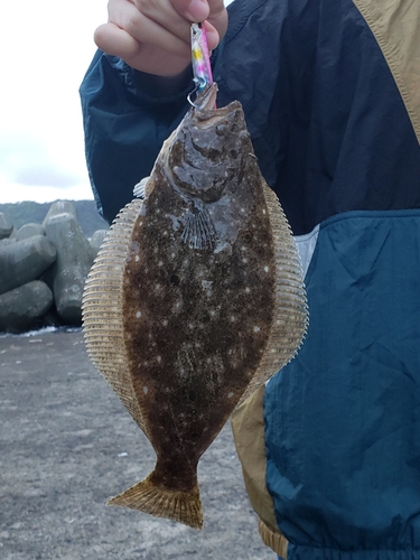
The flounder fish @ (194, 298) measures 7 inches across.
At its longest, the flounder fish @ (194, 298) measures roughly 13 inches.
